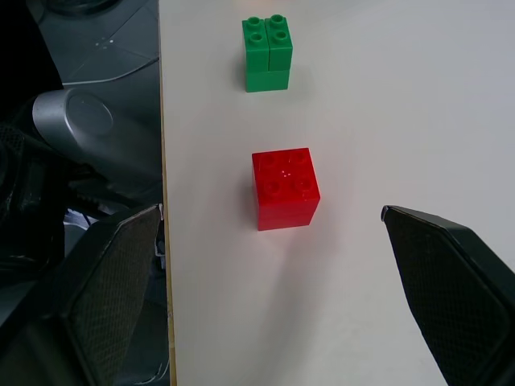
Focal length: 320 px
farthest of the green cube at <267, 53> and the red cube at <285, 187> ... green cube
